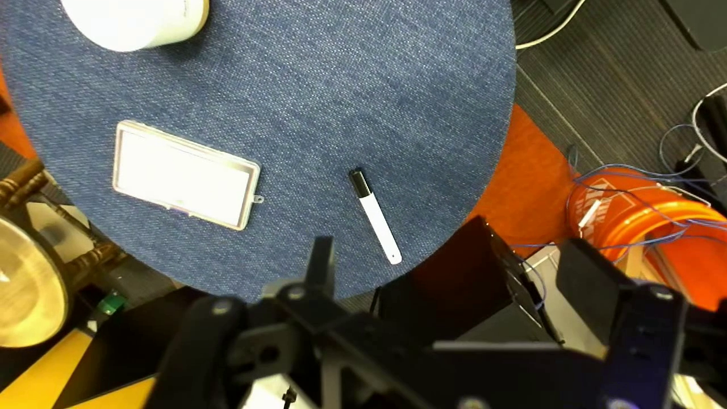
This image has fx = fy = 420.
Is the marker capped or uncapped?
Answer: The marker has its black cap on.
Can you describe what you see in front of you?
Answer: I'm looking down at a round table with a blue woven surface holding a marker, a clear rectangular case and a white cylindrical object, with cables and an orange bucket-like container on the floor nearby and dark gripper parts at the bottom of the view.
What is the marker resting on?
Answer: The marker is on the round table with the blue woven surface.
Depth to the table at pixel (303, 113), please. Answer in a sentence.
Answer: Its depth is about 0.494 m.
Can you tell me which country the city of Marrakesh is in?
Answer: Marrakesh is in Morocco.
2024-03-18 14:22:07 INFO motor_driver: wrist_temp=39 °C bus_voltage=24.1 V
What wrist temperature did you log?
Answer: The logged wrist temperature was 39 °C.
Which is the more distant of the spot at (533, 116) and the spot at (154, 150)? Tell me briefly.
Answer: The spot at (533, 116), I'd say.
